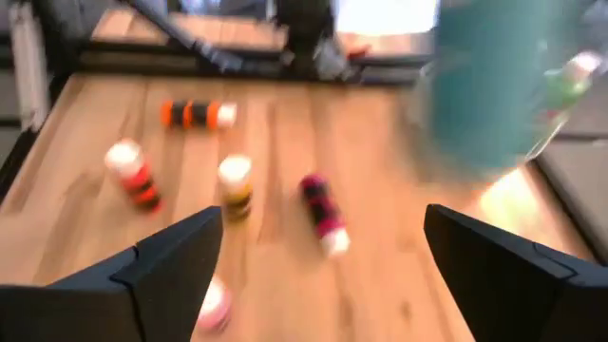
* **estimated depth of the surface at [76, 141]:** 16 in
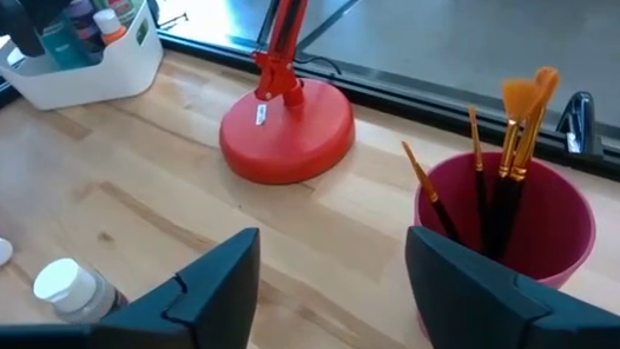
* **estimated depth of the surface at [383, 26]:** 86 in
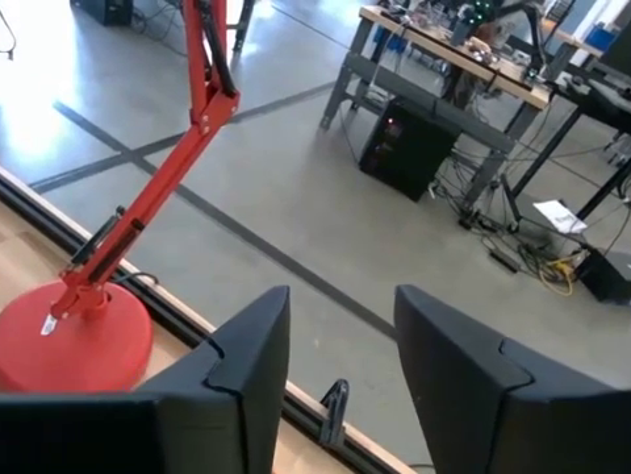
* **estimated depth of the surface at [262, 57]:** 145 in
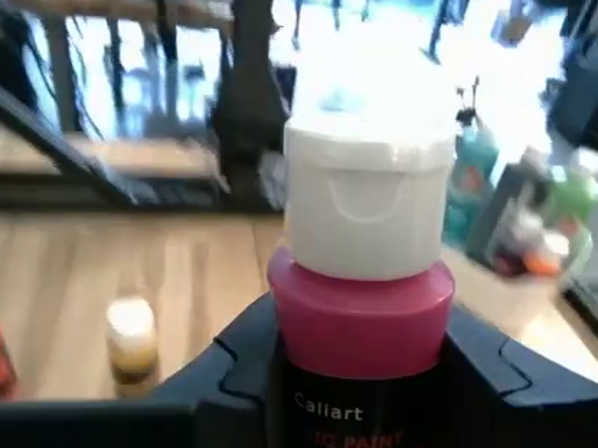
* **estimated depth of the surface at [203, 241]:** 21 in
